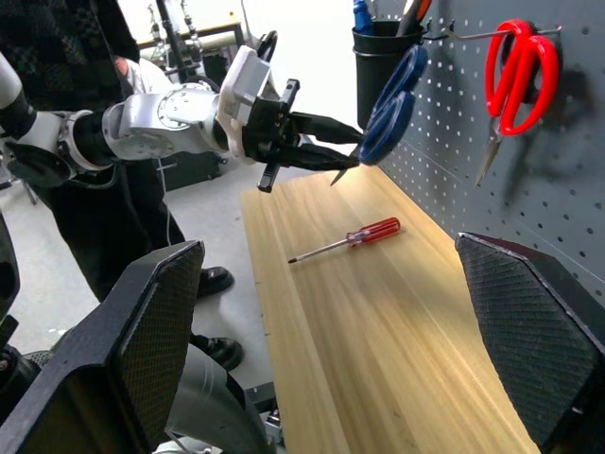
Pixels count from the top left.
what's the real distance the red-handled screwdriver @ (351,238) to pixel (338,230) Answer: roughly 4.9 cm
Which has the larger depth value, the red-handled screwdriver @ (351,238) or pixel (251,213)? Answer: pixel (251,213)
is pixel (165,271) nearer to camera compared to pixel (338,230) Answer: yes
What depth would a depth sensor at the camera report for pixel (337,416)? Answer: roughly 35.5 cm
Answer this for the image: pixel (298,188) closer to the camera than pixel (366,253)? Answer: no
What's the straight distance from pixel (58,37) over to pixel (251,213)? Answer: roughly 44.5 cm
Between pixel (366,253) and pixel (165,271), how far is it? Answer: roughly 48.8 cm
